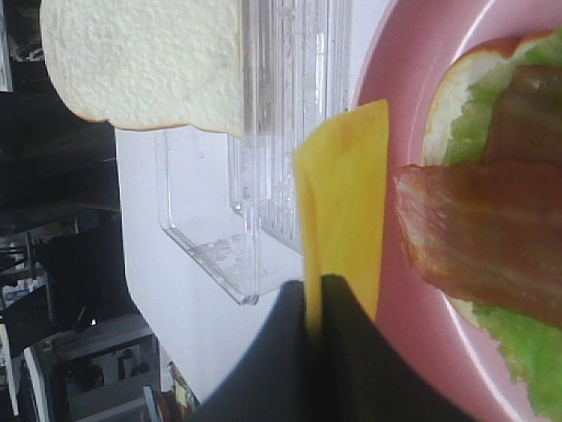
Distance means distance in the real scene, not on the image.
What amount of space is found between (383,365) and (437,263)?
3.85 inches

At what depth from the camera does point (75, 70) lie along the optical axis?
13.22 inches

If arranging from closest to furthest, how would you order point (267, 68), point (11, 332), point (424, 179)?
point (424, 179), point (267, 68), point (11, 332)

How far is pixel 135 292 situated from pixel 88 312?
149.8 cm

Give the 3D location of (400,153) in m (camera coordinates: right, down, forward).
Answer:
(0.046, -0.022, 0.207)

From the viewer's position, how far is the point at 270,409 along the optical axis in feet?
0.24

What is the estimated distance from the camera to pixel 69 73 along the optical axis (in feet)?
1.11

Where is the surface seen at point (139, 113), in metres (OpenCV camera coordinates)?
(-0.085, -0.059, 0.333)

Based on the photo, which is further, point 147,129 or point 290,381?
point 147,129

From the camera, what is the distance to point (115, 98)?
0.33 meters

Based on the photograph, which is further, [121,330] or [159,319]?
[121,330]

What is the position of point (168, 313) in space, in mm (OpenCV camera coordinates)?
(-114, 104, 574)

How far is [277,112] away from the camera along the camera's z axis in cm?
31.5

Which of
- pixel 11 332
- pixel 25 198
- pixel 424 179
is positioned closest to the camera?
pixel 424 179

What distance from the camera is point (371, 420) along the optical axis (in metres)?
0.07

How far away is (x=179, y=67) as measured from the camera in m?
0.32

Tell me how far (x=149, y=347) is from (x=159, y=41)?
3234 mm

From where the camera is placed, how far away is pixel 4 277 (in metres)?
2.76

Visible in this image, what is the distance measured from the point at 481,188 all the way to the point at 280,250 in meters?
0.19

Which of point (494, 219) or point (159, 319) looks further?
point (159, 319)

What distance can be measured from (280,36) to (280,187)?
0.09 m

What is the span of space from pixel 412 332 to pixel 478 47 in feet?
0.35

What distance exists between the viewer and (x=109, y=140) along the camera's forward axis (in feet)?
4.26
